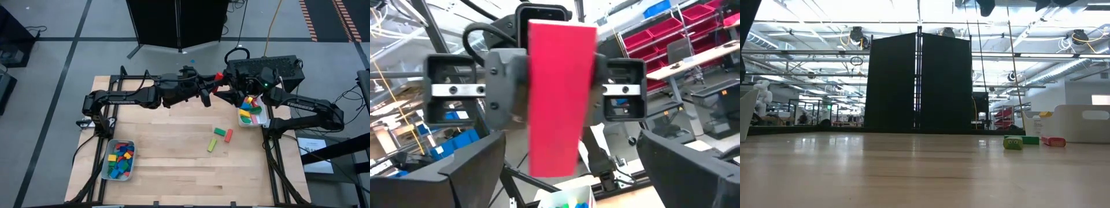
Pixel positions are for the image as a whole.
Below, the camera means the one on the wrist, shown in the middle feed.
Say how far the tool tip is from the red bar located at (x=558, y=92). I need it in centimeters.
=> around 3.6 centimeters
